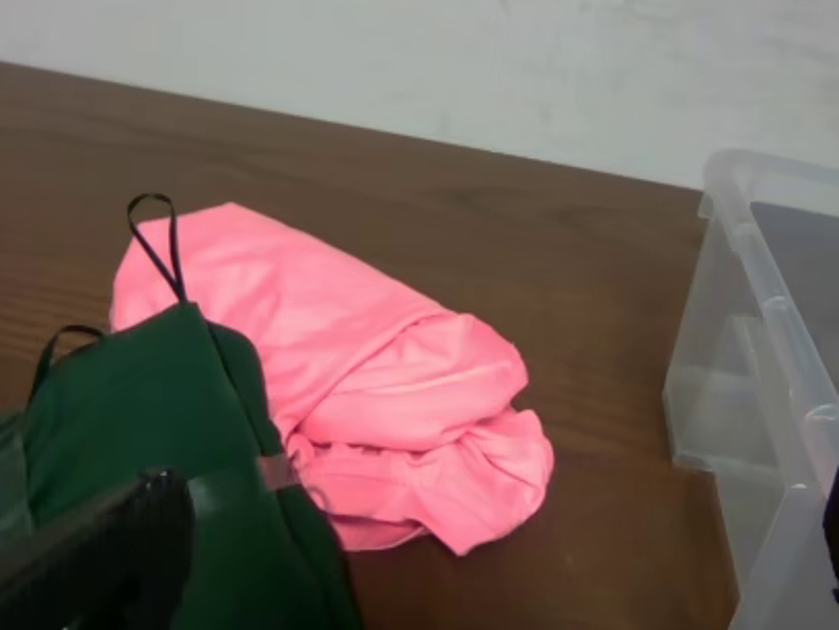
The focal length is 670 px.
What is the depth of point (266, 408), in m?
0.256
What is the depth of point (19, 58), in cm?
60.0
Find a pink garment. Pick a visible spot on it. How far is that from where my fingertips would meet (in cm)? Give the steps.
Where the fingertips would meet: pixel (489, 497), depth ≈ 9.5 cm
Pink garment: pixel (393, 375), depth ≈ 27.4 cm
Forward = object depth − fingertip depth = 27.4 − 9.5 = 17.9 cm
Right of the fingertips ≈ -4.1 cm
Down from the fingertips ≈ 1.3 cm
Distance = √(forward² + right² + down²) = √(17.9² + (-4.1)² + 1.3²) = 18.4 cm
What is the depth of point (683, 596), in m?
0.273
